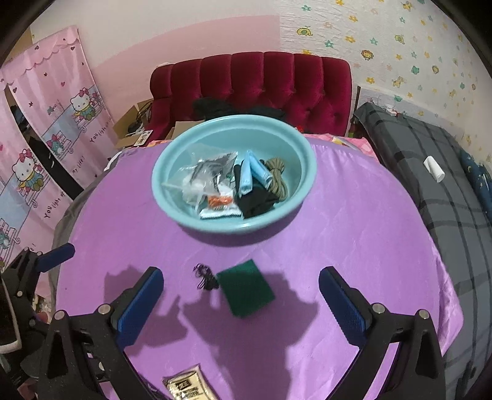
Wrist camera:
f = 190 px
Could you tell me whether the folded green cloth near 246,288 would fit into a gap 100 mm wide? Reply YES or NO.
YES
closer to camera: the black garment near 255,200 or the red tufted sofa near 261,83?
the black garment
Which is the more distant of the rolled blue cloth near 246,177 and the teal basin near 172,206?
the rolled blue cloth
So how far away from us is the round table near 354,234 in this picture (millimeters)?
about 290 mm
